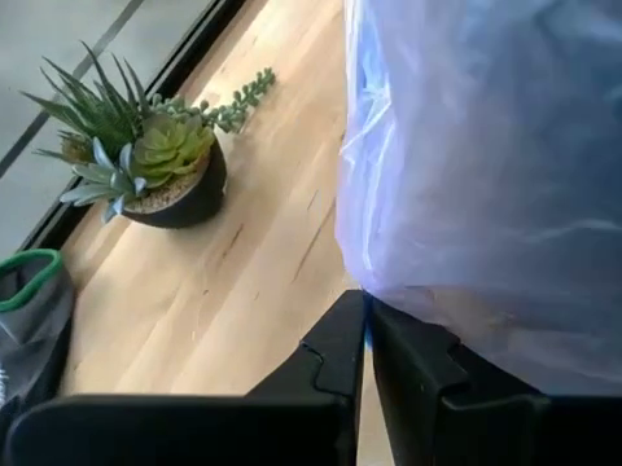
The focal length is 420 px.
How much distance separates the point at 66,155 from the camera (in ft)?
1.016

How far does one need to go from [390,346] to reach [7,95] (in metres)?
2.496

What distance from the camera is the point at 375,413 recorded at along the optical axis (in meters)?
0.278

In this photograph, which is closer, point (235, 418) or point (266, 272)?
point (235, 418)

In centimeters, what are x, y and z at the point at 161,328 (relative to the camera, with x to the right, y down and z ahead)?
(-12.3, 7.8, 34.6)

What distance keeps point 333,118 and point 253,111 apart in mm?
84

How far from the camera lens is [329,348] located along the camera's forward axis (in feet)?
0.235

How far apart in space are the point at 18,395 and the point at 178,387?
13.7 centimetres

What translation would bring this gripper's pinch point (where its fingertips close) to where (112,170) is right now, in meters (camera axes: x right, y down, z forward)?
(-0.156, -0.065, 0.196)

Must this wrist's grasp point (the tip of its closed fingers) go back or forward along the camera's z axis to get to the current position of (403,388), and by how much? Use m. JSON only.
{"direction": "back", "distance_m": 0.040}

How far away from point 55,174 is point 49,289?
5.194 feet

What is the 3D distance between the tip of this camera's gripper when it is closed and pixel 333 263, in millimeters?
221

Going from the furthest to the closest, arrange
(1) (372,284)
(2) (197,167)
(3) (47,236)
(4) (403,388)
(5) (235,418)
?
(3) (47,236), (2) (197,167), (1) (372,284), (4) (403,388), (5) (235,418)

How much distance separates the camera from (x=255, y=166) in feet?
1.271

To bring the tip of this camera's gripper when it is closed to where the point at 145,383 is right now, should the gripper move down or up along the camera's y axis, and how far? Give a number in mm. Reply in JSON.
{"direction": "down", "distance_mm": 99}

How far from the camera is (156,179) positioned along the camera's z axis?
1.037ft

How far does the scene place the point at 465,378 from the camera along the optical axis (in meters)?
0.060

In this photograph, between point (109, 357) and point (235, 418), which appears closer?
point (235, 418)

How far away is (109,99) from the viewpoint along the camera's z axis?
0.324 metres

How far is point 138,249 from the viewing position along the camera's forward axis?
38.5 centimetres

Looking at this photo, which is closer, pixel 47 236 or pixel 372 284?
pixel 372 284

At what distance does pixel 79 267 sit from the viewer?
394 mm

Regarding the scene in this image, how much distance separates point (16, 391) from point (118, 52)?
1.928m

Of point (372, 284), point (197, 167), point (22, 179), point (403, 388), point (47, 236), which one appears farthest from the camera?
point (22, 179)

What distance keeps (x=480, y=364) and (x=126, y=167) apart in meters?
0.299

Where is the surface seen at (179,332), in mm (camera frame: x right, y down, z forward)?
(-106, 80, 341)

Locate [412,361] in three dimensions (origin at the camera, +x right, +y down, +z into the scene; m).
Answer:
(0.016, 0.021, 0.066)
